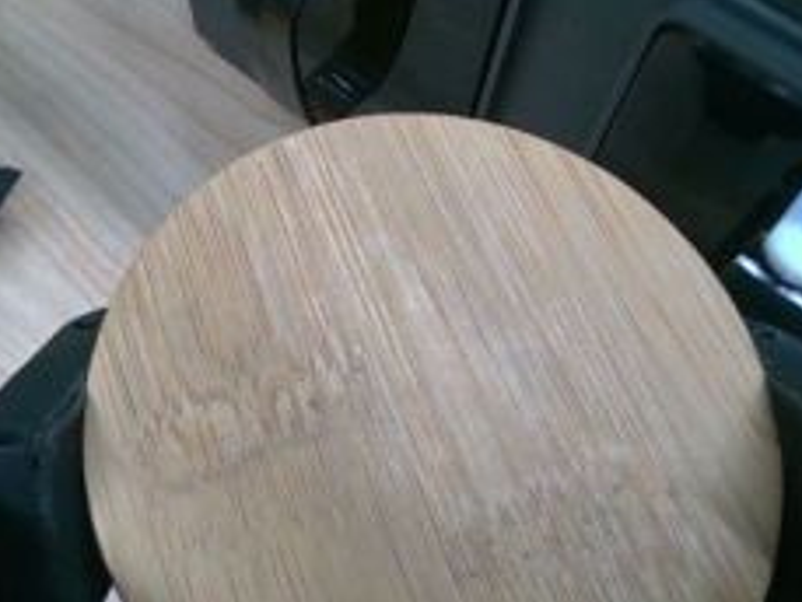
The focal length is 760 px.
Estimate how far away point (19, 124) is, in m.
0.266
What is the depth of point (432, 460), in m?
0.071
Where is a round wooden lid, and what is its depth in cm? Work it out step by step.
Location: (432, 463)
Endpoints: (89, 414), (768, 414)
Apparent size = 768 − 89 = 679 px
Real size ≈ 6.6 cm
Distance from the camera = focal length × real size ÷ apparent size = 760 × 6.6 ÷ 679 = 7.4 cm
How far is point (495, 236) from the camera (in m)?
0.079
